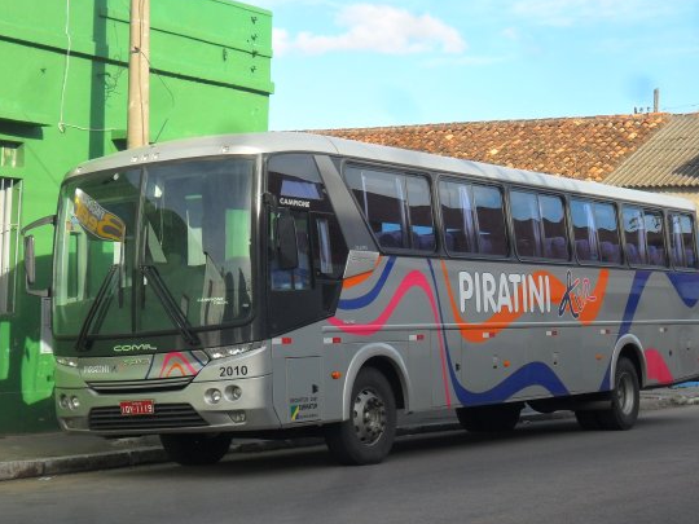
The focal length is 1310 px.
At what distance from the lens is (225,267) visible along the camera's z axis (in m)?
11.6

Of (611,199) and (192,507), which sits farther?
(611,199)

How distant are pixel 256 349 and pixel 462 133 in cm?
2737

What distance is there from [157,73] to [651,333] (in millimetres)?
7808

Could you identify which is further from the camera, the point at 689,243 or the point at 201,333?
the point at 689,243

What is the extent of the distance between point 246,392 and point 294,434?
131 centimetres

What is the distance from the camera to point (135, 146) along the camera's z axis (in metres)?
13.9

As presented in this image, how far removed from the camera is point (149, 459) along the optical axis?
13.8 metres

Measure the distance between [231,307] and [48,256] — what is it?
481 centimetres

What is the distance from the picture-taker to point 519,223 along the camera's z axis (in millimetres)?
15705

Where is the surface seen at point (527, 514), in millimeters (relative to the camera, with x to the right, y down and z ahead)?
(1249, 1771, 9141)

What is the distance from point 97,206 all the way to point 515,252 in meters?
5.33

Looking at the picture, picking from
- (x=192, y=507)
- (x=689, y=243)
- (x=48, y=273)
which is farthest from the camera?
(x=689, y=243)

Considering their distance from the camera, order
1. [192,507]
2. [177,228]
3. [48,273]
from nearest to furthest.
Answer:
[192,507], [177,228], [48,273]

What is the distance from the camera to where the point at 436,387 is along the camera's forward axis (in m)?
14.0

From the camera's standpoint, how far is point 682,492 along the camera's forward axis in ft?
33.7

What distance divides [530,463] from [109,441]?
4715mm

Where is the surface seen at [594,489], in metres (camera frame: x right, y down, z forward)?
(1.98, 1.84, 10.52)

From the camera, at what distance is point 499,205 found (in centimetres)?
1537

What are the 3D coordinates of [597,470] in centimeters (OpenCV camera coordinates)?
(230, 193, 1207)

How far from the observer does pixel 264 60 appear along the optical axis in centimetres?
1834

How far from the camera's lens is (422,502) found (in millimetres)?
9889

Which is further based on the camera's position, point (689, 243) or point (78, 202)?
point (689, 243)
